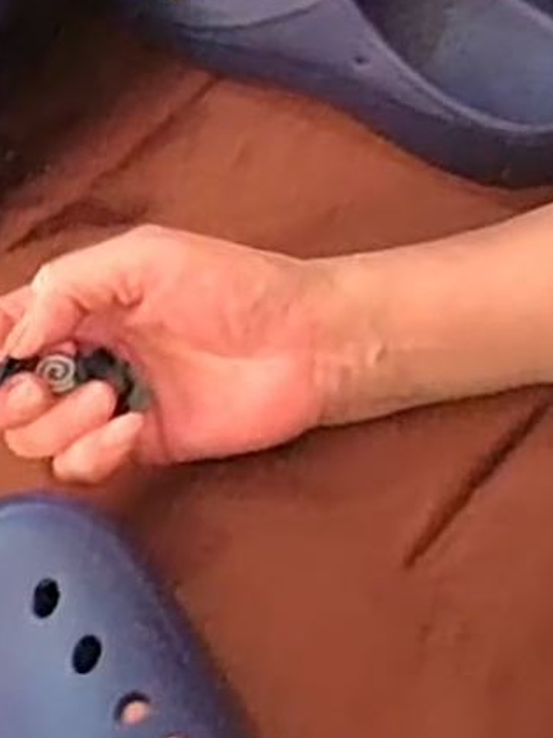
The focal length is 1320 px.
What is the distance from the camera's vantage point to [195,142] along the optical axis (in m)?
0.53

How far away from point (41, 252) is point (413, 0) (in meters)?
0.18

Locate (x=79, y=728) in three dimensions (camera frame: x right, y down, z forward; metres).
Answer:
(-0.053, 0.096, 0.379)

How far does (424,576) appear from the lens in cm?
44.6

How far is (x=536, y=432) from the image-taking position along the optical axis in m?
0.47

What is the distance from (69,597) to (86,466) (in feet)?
0.15

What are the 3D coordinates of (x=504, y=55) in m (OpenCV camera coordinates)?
(0.091, -0.124, 0.510)

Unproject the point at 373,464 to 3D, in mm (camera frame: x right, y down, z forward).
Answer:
(33, 32, 460)

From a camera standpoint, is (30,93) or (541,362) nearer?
(541,362)

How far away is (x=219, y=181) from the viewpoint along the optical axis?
52.7 centimetres

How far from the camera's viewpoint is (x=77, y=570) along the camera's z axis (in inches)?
15.92

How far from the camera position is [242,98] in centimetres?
53.6

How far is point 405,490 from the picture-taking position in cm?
45.7

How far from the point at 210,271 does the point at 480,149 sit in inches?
5.44

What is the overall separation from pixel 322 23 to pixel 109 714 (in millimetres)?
258

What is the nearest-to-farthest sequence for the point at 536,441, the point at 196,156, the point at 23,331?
the point at 23,331 < the point at 536,441 < the point at 196,156

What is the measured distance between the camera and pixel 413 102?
0.49 meters

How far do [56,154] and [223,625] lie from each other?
0.21 meters

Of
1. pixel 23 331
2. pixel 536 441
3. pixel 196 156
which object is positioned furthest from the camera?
pixel 196 156

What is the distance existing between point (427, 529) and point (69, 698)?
0.13 m

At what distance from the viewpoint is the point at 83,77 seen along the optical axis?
550 millimetres

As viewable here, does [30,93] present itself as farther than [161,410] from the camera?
Yes

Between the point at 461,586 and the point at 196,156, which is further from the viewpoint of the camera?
the point at 196,156
